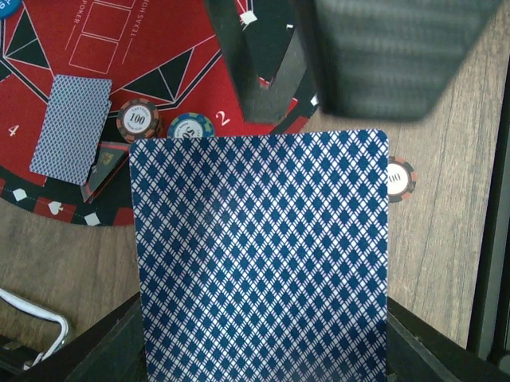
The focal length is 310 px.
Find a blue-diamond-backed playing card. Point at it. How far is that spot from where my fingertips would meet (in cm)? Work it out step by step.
Where the fingertips would meet: pixel (260, 307), depth ≈ 9.5 cm
Blue-diamond-backed playing card: pixel (263, 230), depth ≈ 7.4 cm
Forward = object depth − fingertip depth = 7.4 − 9.5 = -2.1 cm
Right of the fingertips ≈ 0.1 cm
Down from the fingertips ≈ -2.6 cm
Distance = √(forward² + right² + down²) = √((-2.1)² + 0.1² + (-2.6)²) = 3.3 cm
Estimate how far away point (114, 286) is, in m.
0.286
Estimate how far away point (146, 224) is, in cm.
7.4
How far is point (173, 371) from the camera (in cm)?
8.0
